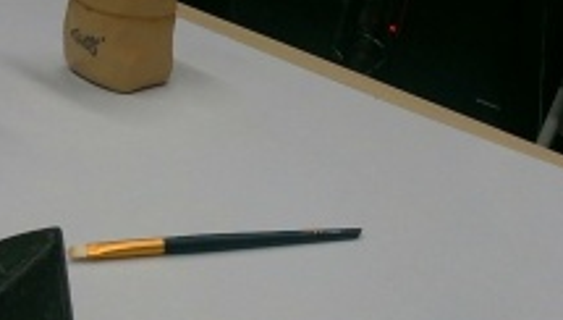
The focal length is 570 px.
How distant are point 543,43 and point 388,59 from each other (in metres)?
0.562

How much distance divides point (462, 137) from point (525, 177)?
0.066 meters

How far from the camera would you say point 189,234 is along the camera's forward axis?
0.293m

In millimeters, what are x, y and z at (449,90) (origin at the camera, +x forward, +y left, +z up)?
(2033, -597, 244)

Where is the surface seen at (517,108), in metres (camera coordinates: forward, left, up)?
(1.899, -0.790, 0.169)

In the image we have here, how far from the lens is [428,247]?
31.3 cm

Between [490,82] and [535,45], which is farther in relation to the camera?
[490,82]

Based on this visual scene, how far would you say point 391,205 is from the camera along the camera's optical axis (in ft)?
1.141

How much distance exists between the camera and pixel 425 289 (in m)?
0.280

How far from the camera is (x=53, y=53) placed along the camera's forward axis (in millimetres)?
484

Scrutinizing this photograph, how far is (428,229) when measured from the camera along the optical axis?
33.1 cm

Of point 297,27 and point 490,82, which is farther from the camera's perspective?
point 297,27

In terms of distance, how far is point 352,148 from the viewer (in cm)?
41.2

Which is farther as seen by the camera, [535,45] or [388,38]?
[388,38]

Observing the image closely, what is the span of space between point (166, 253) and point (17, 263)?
20.6 cm

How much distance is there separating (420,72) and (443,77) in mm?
95

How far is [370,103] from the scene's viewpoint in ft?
1.637
